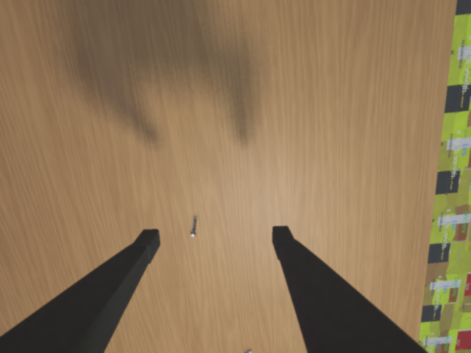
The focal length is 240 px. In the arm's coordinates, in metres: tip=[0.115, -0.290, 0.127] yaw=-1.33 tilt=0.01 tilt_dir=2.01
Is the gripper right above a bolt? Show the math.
Bolt: at (193, 229)
Spot straight below the gripper: (223, 186)
Error right in the image: about -0.030 m
Error up in the image: about -0.043 m
Image right, in the arm's axes = (cos(yaw), sin(yaw)) = (cos(-1.33), sin(-1.33)) = (0.238, -0.971)
Image up, in the arm's axes = (-sin(yaw), cos(yaw)) = (0.971, 0.238)
Move = error right * image right + error up * image up = -0.030 * (0.238, -0.971) + (-0.043) * (0.971, 0.238) = (-0.049, 0.019) m
Target = tip + move = (0.115, -0.290) + (-0.049, 0.019) = (0.066, -0.271) m
Length of the move = sqrt((-0.049)^2 + 0.019^2) = 0.053 m
Lined up (within 0.02 m)? 0.053 >= 0.02, so no
